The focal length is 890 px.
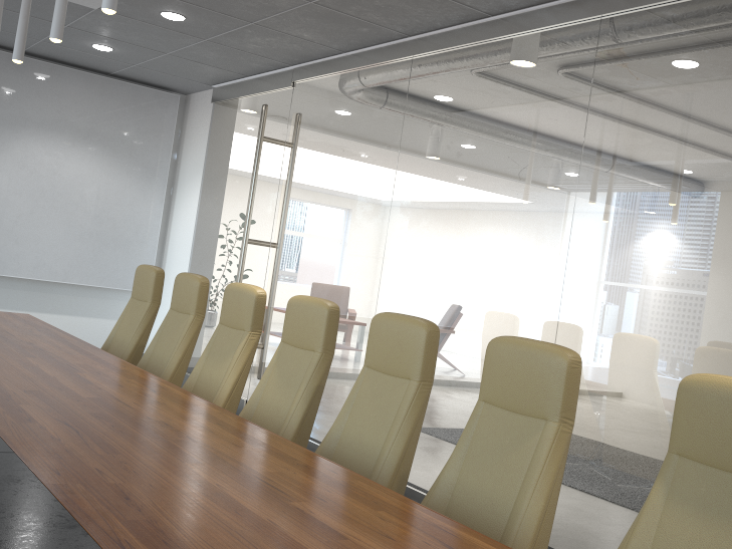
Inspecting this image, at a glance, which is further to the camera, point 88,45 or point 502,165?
point 88,45

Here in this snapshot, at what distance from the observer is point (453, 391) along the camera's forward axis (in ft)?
20.3

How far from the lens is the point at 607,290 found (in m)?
5.14

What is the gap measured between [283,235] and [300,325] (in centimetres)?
419

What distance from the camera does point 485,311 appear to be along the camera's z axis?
601cm

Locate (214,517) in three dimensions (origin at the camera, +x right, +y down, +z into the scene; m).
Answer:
(-0.38, 0.60, 2.23)

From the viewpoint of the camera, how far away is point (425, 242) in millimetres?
6676

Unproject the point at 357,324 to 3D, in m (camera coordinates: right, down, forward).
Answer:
(-0.06, 0.41, 7.30)

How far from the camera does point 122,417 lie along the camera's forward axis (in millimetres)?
3345

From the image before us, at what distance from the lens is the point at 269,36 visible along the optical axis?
7786 millimetres

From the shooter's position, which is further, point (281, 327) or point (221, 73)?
point (221, 73)

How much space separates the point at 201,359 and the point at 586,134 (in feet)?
8.84

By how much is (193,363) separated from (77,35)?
144 inches

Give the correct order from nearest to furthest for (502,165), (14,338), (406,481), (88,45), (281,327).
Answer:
(406,481), (14,338), (502,165), (281,327), (88,45)

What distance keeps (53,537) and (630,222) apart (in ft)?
12.9

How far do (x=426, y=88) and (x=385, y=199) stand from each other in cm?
94

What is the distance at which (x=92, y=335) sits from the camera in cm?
1094

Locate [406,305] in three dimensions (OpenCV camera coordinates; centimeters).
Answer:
(31, 24, 678)

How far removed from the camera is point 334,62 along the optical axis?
8.11 meters

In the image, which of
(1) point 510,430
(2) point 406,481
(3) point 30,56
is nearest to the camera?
(1) point 510,430

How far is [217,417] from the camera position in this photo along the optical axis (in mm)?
3621

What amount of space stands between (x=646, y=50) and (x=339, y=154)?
3.35 metres

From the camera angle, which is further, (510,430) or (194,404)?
(194,404)
